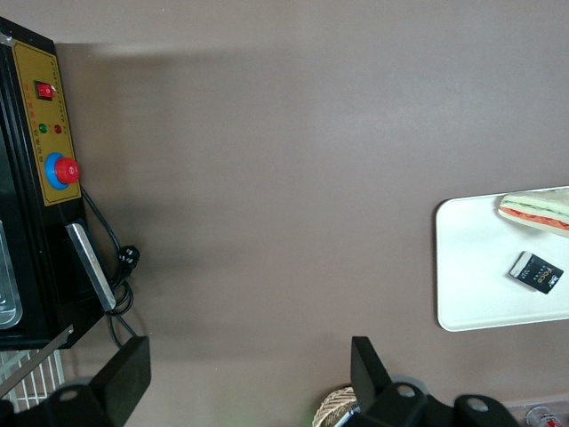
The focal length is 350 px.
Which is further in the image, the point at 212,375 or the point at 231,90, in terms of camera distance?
the point at 212,375

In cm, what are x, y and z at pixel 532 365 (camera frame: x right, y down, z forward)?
(48.8, 29.2, 68.2)

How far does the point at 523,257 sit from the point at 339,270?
337 millimetres

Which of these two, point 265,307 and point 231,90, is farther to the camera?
point 265,307

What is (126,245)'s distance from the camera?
610 millimetres

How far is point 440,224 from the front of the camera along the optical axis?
61.7 centimetres

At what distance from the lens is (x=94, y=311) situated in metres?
0.584

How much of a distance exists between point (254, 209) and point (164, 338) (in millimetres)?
304

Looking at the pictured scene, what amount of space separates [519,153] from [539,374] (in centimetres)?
44.6

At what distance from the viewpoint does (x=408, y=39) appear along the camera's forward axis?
0.563m

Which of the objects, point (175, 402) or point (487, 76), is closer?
point (487, 76)

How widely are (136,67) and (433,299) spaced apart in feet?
2.185

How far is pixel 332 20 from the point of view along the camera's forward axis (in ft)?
1.820

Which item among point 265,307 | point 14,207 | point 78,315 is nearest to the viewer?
point 14,207

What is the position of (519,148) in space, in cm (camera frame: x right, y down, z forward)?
(40.7, -12.2, 59.9)

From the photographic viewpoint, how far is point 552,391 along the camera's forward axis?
693 mm

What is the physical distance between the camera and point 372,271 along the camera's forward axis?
638 millimetres

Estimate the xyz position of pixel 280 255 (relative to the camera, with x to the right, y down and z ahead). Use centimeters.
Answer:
(-1.2, 6.8, 62.7)

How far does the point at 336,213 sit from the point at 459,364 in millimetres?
397

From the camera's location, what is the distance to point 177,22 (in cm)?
55.0

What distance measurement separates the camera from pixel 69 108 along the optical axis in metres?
0.565

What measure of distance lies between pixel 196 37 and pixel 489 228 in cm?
60.5

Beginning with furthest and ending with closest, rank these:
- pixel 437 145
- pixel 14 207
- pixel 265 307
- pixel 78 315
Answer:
pixel 265 307
pixel 437 145
pixel 78 315
pixel 14 207
